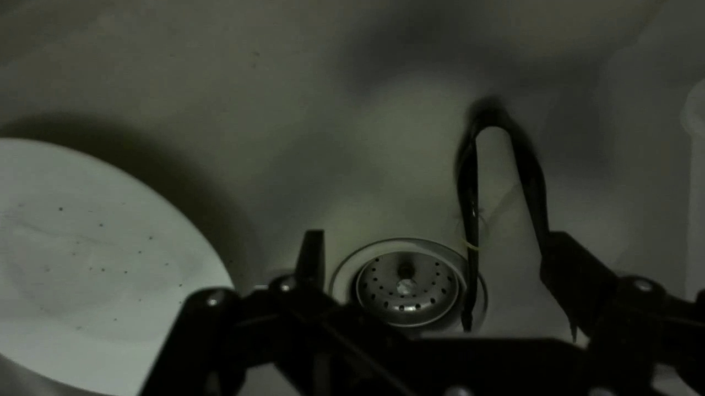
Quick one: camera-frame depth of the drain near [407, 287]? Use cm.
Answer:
31.0 centimetres
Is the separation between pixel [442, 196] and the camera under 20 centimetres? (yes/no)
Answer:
No
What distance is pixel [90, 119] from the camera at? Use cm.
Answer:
24.8 centimetres
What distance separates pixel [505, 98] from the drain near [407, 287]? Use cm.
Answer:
15.9 centimetres
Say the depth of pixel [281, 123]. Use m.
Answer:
0.238 metres
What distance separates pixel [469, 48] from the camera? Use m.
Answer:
0.206 metres
